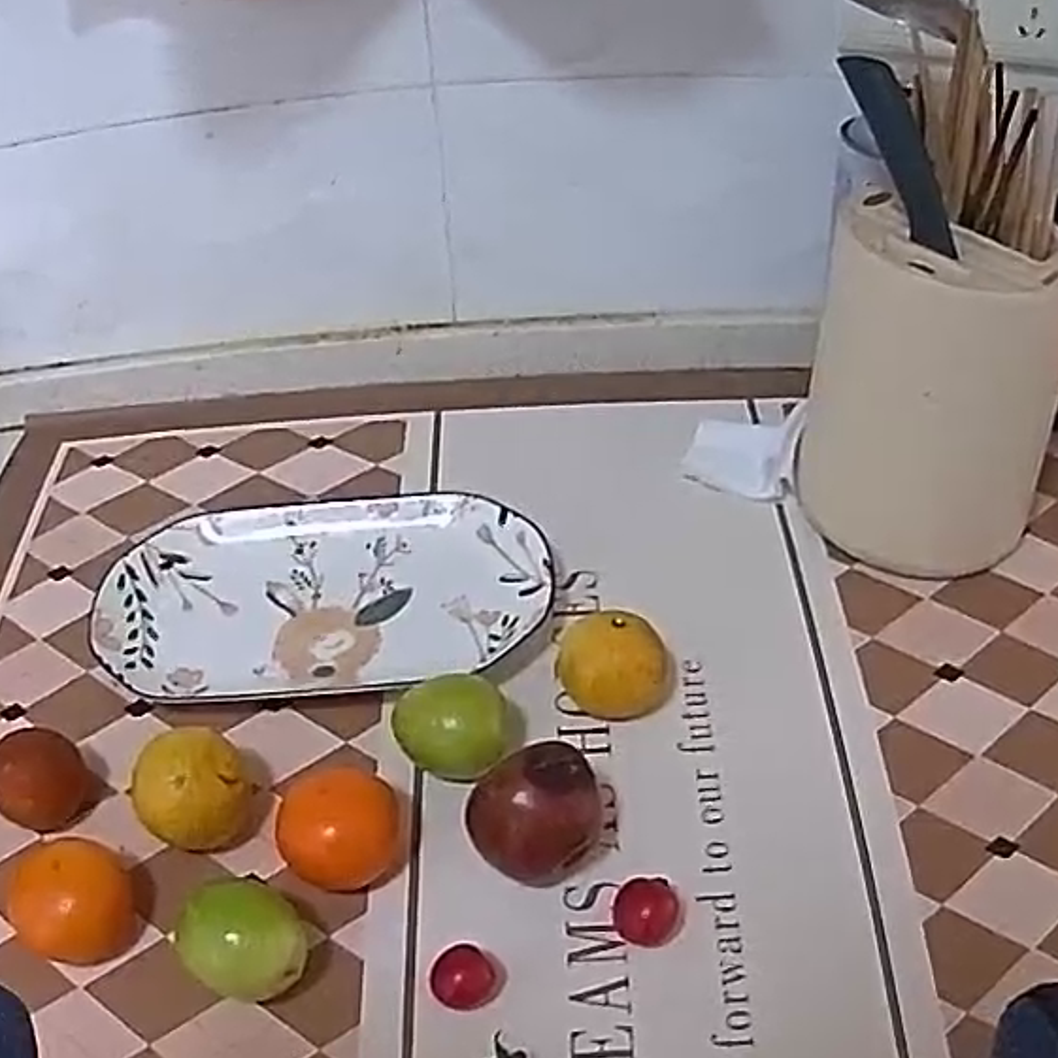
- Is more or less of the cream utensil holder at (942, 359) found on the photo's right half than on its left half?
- More
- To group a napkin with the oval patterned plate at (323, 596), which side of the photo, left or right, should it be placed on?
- Left
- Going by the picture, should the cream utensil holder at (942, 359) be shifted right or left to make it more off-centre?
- Right
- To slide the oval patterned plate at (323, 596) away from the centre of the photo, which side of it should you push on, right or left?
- Right
